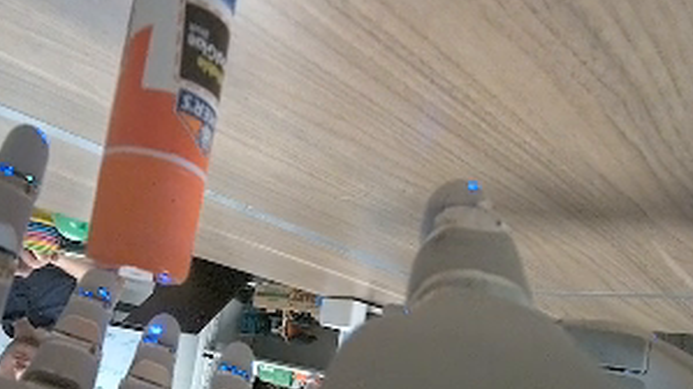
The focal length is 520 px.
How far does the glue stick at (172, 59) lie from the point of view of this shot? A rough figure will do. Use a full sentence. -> The distance from the camera to the glue stick at (172, 59) is 0.13 m.
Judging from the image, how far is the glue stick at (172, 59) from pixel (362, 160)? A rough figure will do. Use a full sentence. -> Between the glue stick at (172, 59) and pixel (362, 160), the distance is 0.20 m.
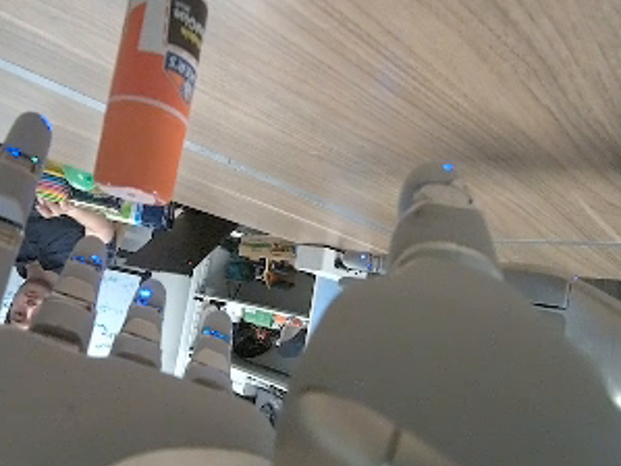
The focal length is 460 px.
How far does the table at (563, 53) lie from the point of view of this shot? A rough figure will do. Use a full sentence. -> The distance from the camera to the table at (563, 53) is 0.23 m.
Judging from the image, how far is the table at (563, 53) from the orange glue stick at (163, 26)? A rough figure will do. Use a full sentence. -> Between the table at (563, 53) and the orange glue stick at (163, 26), the distance is 0.18 m.
